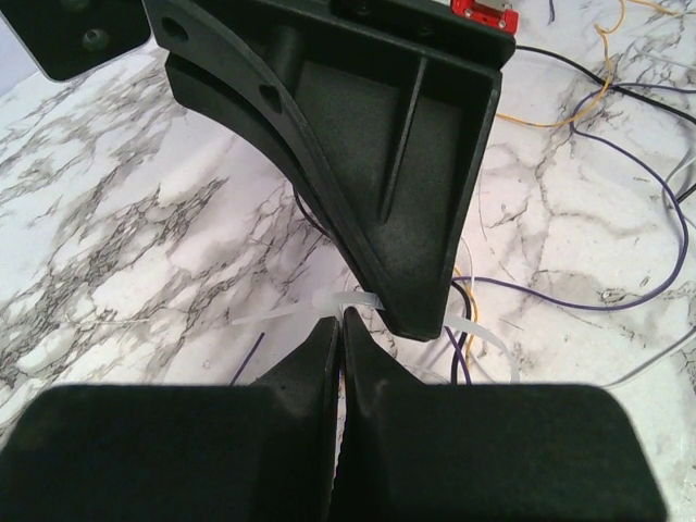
Report the depth value at the point at (532,27). Report lengths in centimeters.
=> The point at (532,27) sits about 34.6 cm away.
What's the depth to the point at (596,99)? Report lengths in centimeters.
=> Roughly 27.1 cm.
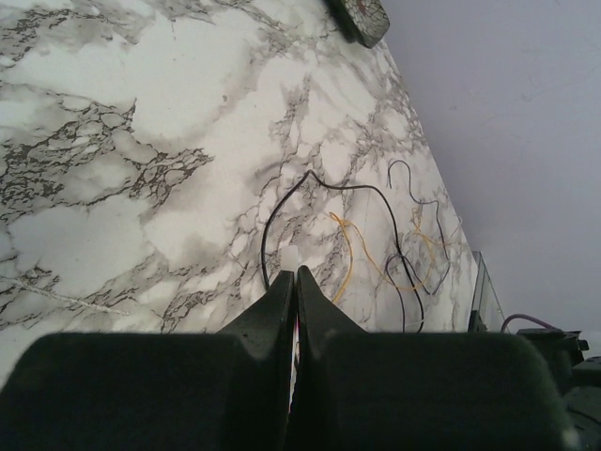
Report the depth value at the point at (211,290). Report lengths in centimeters.
=> The point at (211,290) sits about 21.6 cm away.
What's the depth to the point at (452,256)? Report lengths in centimeters.
=> Roughly 62.7 cm.
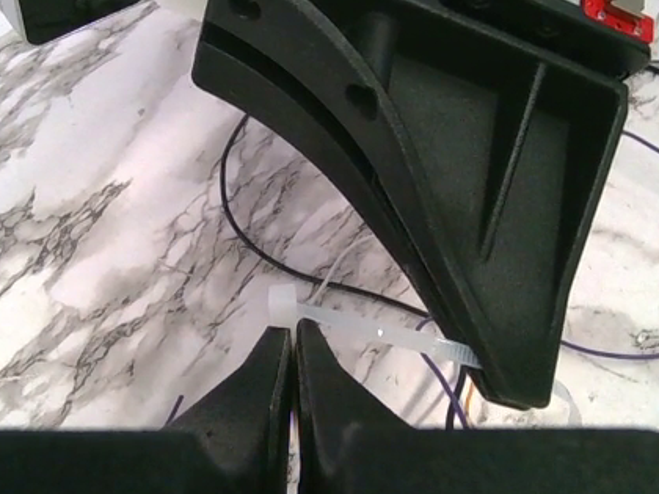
Report the depth value at the point at (322,41). Report lengths in centimeters.
=> The point at (322,41) sits about 13.0 cm away.
What's the depth to the point at (27,408)? Report lengths in centimeters.
=> Roughly 26.3 cm.
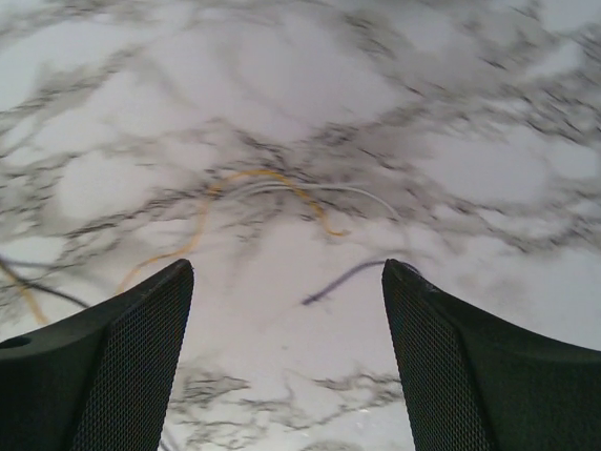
Report the depth value at the point at (167,15). Report lengths in centimeters.
=> The point at (167,15) sits about 26.8 cm away.
What's the depth to the point at (221,225)? Report lengths in centimeters.
=> Roughly 25.7 cm.
